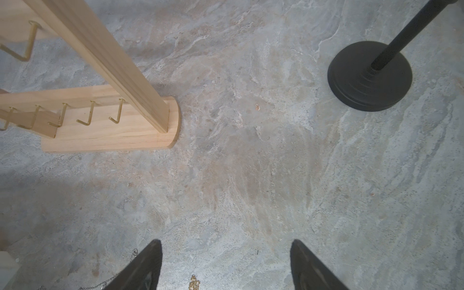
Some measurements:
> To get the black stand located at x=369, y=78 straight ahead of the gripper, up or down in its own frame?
up
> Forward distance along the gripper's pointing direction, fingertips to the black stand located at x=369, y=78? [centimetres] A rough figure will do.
22 cm
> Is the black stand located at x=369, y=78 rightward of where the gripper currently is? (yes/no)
yes
